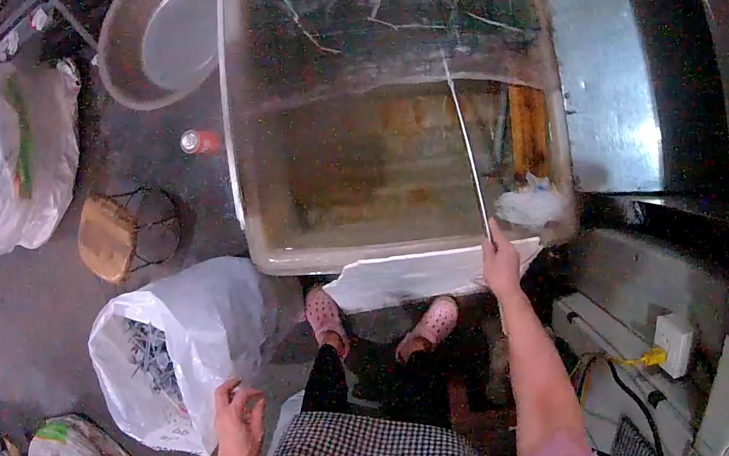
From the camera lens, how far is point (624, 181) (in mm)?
703

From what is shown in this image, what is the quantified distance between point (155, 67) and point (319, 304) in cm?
97.1

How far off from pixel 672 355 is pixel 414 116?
2.536ft

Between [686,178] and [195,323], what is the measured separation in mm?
1108

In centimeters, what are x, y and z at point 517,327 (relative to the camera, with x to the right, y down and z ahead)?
(21.1, 13.7, 48.1)

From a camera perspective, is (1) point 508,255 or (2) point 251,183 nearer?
(1) point 508,255

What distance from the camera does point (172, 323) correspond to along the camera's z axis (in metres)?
0.62

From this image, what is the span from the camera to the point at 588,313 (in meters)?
0.76

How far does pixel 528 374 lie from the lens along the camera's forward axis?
422 mm

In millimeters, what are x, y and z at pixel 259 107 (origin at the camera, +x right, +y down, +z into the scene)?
(-259, -298, 877)

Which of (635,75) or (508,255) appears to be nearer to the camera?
(508,255)

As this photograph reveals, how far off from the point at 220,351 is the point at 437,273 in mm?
580

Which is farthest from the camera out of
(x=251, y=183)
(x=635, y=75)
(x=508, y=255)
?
(x=251, y=183)

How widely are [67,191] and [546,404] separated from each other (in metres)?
1.55

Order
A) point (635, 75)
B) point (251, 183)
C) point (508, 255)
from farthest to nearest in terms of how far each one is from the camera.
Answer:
point (251, 183) → point (635, 75) → point (508, 255)

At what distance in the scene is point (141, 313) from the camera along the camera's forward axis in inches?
28.88

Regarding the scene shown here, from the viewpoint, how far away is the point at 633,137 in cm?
68.2

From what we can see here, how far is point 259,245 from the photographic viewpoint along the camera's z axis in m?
0.91

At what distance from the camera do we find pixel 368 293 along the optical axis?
1.04m

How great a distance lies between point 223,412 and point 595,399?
691 mm

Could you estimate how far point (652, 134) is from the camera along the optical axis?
648mm

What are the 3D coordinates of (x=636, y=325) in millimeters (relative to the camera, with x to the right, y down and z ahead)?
(544, 191, 598)
